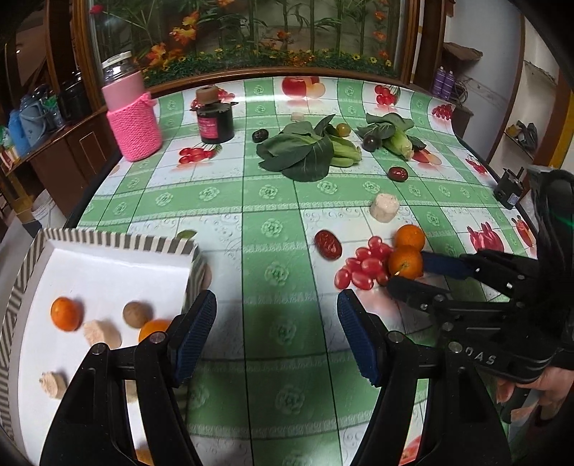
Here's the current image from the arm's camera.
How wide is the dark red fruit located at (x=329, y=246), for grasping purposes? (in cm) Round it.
2 cm.

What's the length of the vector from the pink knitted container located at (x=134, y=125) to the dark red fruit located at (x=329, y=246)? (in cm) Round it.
32 cm.

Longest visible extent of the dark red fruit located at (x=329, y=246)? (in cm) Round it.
3 cm.

